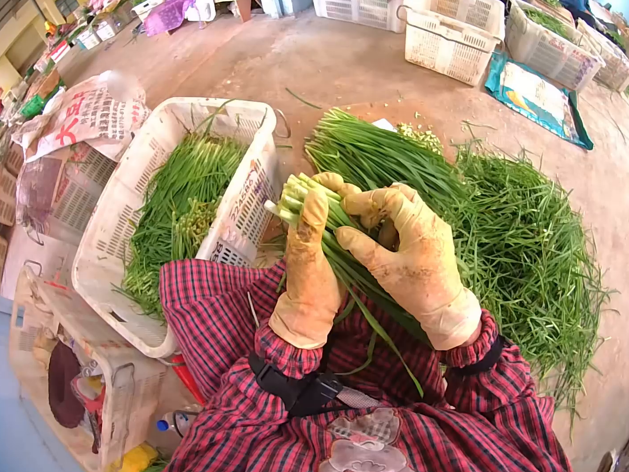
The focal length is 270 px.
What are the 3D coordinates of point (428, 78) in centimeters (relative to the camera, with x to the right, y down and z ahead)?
(55.2, -77.9, 109.5)

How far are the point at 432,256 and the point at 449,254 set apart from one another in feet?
0.080

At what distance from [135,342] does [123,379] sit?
17.6 centimetres

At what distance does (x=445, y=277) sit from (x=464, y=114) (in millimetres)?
1124

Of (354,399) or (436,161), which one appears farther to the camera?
(436,161)

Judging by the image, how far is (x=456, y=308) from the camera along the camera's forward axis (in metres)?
0.208

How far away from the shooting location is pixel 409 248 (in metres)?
0.210

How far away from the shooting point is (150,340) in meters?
0.510

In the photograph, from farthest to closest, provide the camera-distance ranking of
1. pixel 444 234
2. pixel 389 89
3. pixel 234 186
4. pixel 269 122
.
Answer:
pixel 389 89
pixel 269 122
pixel 234 186
pixel 444 234

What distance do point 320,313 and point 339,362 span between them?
15.6 cm

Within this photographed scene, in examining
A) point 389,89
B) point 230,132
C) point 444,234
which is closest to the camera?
point 444,234

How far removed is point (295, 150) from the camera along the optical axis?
27.65 inches

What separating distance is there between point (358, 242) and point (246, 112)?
0.607 meters

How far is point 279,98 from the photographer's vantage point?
3.772 feet

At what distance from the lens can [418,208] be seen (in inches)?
8.43

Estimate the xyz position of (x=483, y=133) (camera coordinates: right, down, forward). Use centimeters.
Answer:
(71.9, -44.0, 95.0)

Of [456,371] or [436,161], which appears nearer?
[456,371]

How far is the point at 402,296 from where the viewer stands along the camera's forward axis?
0.723 feet

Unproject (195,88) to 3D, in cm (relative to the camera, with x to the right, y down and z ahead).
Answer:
(-67.3, -80.7, 124.9)

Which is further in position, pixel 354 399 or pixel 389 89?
pixel 389 89

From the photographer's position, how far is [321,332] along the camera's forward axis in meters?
0.273

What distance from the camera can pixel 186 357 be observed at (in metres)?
0.378

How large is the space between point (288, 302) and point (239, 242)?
0.466 metres
